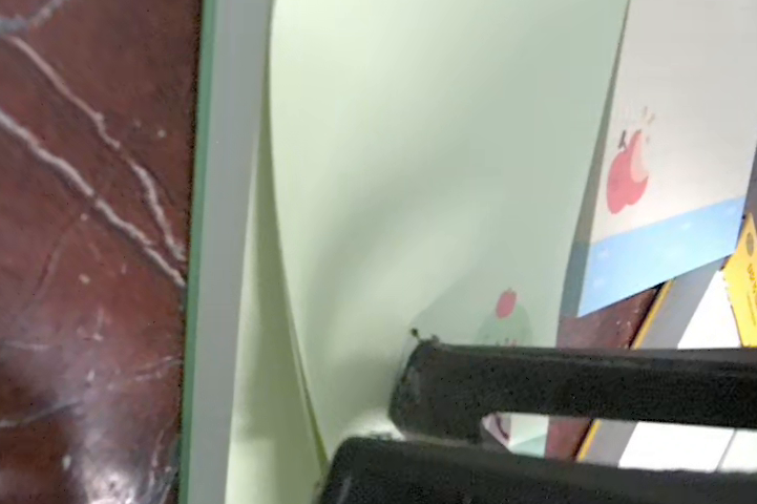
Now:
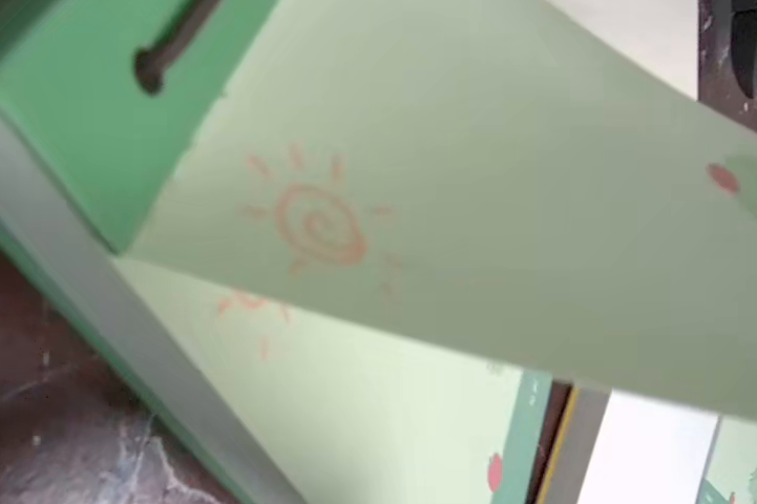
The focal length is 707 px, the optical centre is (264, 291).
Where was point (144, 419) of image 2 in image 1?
[177, 449]
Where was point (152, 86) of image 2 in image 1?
moved
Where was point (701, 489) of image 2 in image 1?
out of view
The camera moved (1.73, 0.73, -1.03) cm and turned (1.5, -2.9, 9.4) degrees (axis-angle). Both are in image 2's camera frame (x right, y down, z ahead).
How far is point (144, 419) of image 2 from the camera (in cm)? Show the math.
Same point in image 1: (177, 449)
Lens distortion: small, but non-square pixels can throw off triangulation
Depth by eye ≈ 12.5 cm
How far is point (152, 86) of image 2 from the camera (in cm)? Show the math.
Same point in image 1: it moved, so can't triangulate
Depth by eye ≈ 7.0 cm
